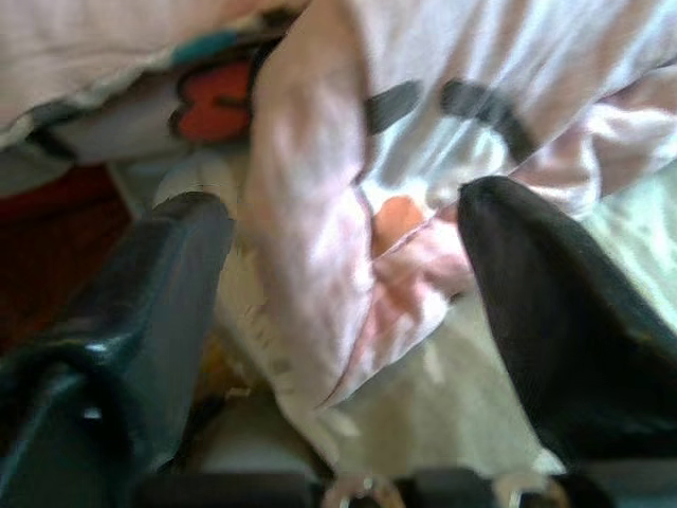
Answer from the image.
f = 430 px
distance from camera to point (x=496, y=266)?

0.084 m.

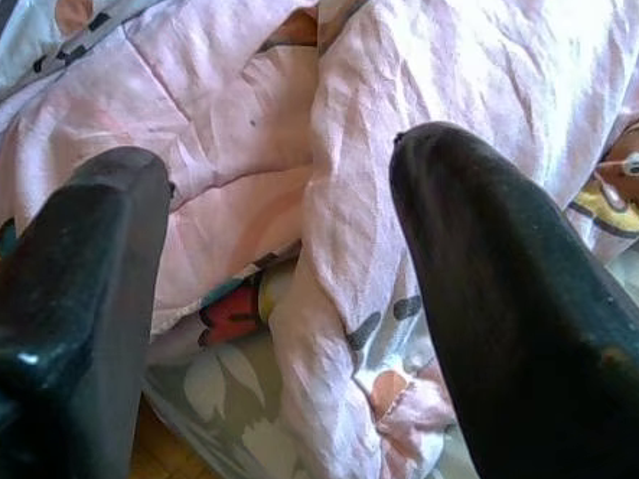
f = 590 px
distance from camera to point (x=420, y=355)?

0.285 m.

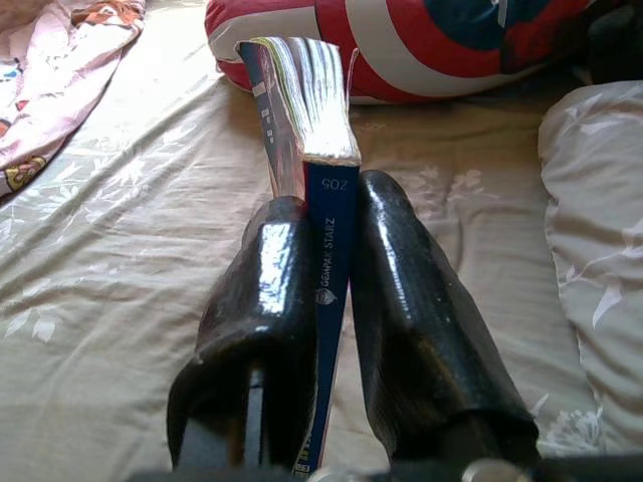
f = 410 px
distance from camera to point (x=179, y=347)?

0.445 m.

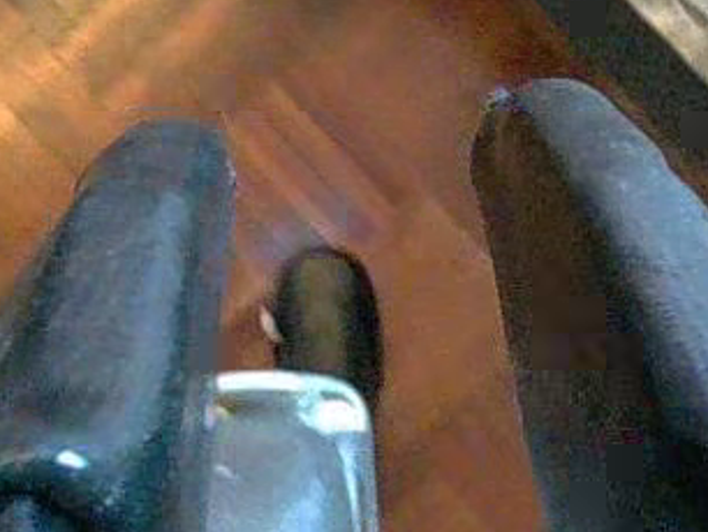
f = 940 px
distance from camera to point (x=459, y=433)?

0.678 m.

